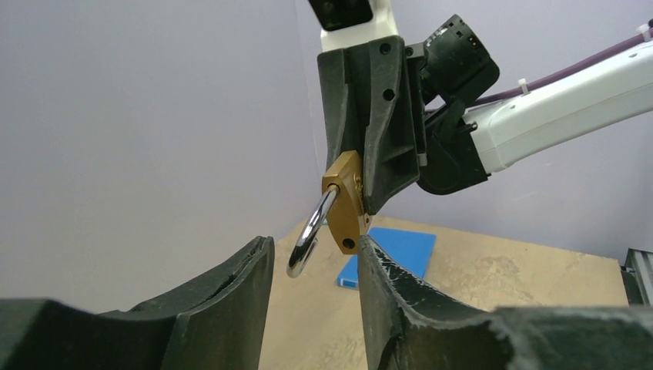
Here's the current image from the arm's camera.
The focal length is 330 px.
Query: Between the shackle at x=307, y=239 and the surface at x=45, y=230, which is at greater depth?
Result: surface at x=45, y=230
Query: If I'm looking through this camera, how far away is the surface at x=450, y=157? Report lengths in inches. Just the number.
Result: 12.0
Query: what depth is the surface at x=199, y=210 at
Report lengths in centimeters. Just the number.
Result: 65.0
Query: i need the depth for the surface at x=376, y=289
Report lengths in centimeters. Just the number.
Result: 8.5
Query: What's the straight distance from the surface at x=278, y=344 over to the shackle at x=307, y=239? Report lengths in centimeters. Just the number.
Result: 49.5
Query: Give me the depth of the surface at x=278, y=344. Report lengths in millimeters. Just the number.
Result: 562
